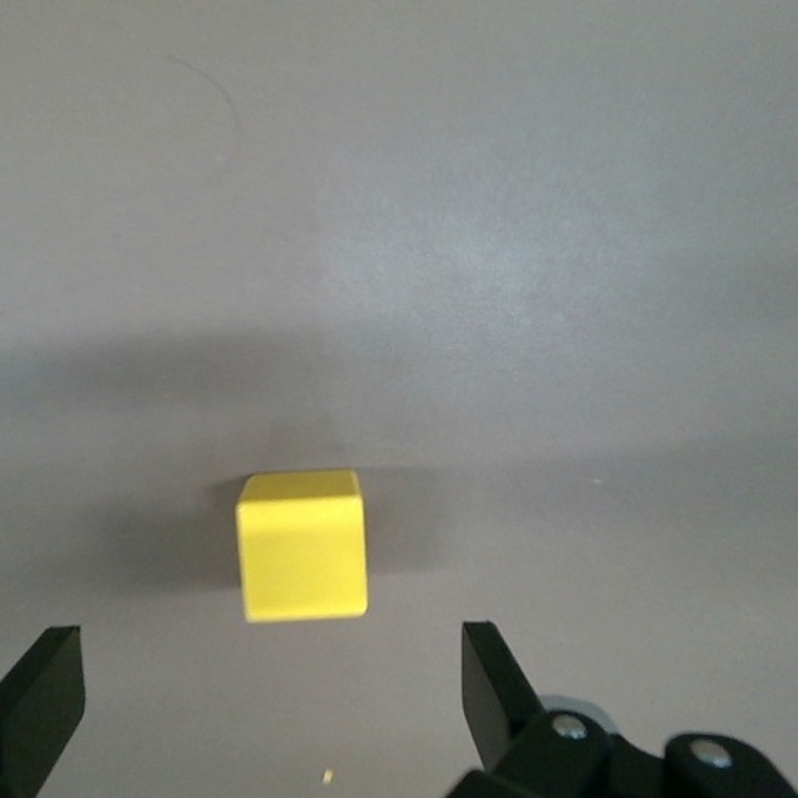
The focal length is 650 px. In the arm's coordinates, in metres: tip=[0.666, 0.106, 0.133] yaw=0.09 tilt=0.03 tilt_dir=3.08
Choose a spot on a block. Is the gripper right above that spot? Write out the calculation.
Block: pixel (305, 544)
Where the gripper would land: (293, 528)
Offset right in the image ≈ 0.004 m
Offset up in the image ≈ -0.006 m
Image right, in the arm's axes = (cos(yaw), sin(yaw)) = (cos(0.09), sin(0.09)) = (0.996, 0.090)
Image up, in the arm's axes = (-sin(yaw), cos(yaw)) = (-0.090, 0.996)
Move = offset right * image right + offset up * image up = 0.004 * (0.996, 0.090) + (-0.006) * (-0.090, 0.996) = (0.005, -0.006) m
Goal = tip + move = (0.666, 0.106) + (0.005, -0.006) = (0.671, 0.100) m
Distance to move = sqrt(0.005^2 + (-0.006)^2) = 0.008 m
Lined up (within 0.02 m)? 0.008 < 0.02, so yes
